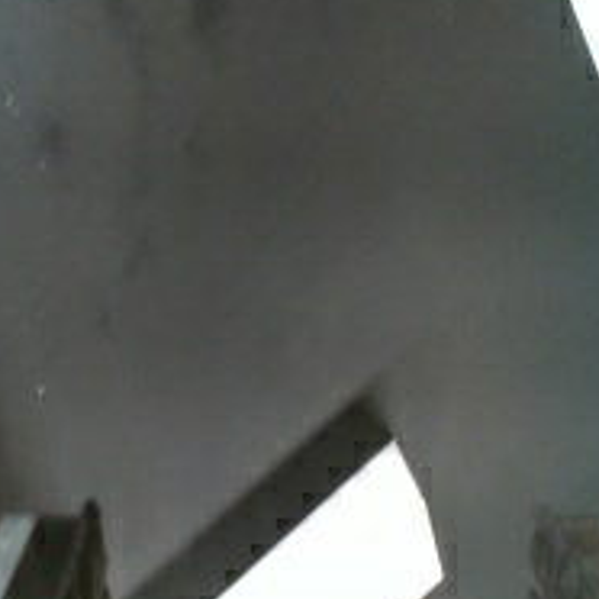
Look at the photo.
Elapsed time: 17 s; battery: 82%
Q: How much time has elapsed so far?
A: 17 s
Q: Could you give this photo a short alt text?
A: Bright white angular objects on a dark grey surface
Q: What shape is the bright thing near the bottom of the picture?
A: It is an angular, many-sided shape with straight edges, cut off by the bottom of the frame.
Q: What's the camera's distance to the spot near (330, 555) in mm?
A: 205 millimetres
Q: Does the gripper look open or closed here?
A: It looks open, with a wide gap between the parts at the bottom left and bottom right.
